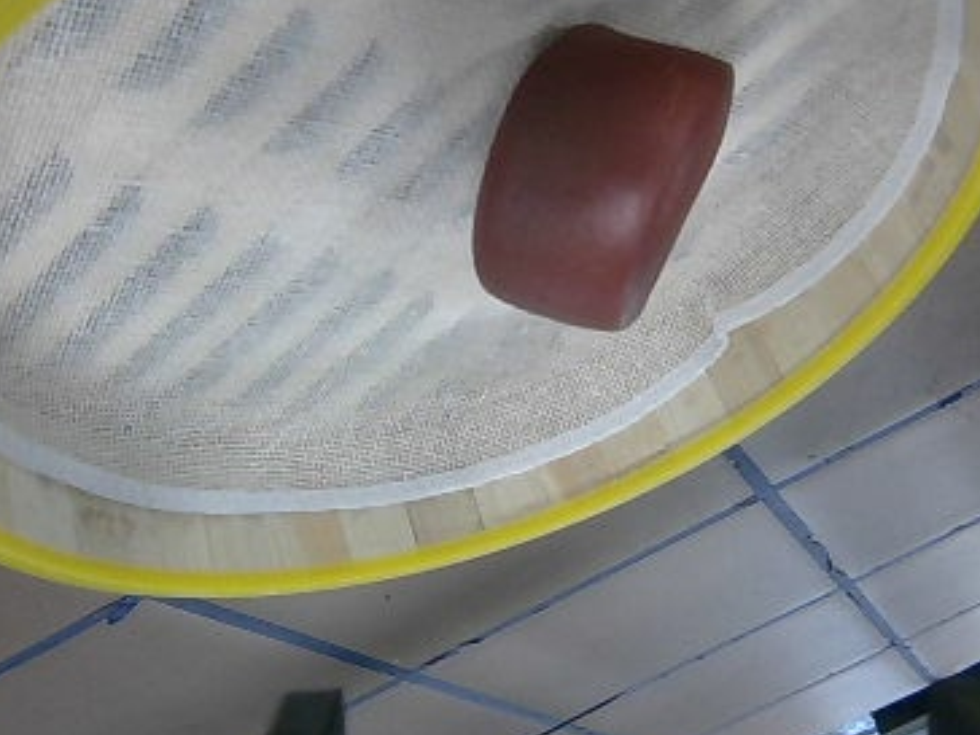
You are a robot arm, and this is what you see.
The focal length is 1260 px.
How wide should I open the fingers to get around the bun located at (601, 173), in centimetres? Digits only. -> 4.2
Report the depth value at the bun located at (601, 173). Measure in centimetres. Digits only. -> 24.2
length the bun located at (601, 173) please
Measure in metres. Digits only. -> 0.063
